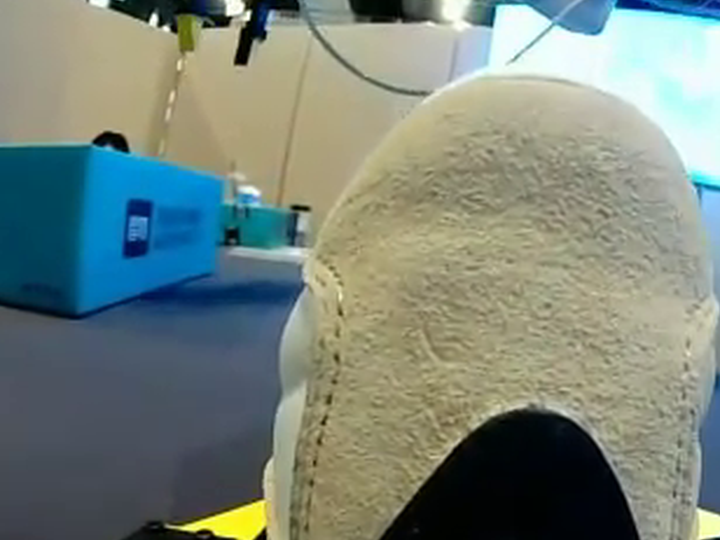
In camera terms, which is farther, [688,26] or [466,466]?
[688,26]

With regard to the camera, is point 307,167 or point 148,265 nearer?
point 148,265

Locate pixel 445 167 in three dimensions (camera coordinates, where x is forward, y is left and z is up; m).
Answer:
(0.081, -0.014, 0.017)

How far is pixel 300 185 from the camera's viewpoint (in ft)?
8.207

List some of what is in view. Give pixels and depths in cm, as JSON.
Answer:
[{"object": "shoe", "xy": [501, 279], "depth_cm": 7.5}]

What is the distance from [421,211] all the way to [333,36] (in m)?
2.652

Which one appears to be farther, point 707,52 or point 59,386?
point 707,52

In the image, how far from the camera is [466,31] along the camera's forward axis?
2.199 metres

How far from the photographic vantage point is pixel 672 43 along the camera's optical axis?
1.374m

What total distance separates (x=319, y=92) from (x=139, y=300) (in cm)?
219.4

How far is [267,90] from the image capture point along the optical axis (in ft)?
8.325

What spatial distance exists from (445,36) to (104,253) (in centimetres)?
224.3

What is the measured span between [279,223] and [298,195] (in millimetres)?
638

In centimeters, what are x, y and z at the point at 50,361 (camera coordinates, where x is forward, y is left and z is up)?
(26.8, 20.2, -5.1)

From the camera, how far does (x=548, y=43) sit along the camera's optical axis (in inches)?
64.81

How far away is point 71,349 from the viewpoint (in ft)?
0.976

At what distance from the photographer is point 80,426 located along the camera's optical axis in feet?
0.642

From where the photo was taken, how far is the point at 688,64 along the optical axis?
4.414ft
